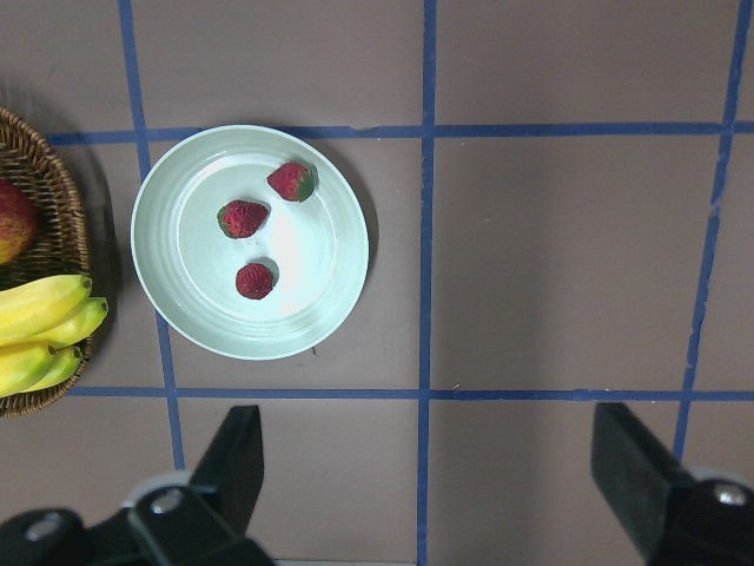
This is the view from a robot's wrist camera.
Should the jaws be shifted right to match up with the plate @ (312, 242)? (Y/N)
N
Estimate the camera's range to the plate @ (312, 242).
roughly 46.7cm
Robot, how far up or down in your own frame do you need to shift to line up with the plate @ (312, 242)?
up: 0.7cm
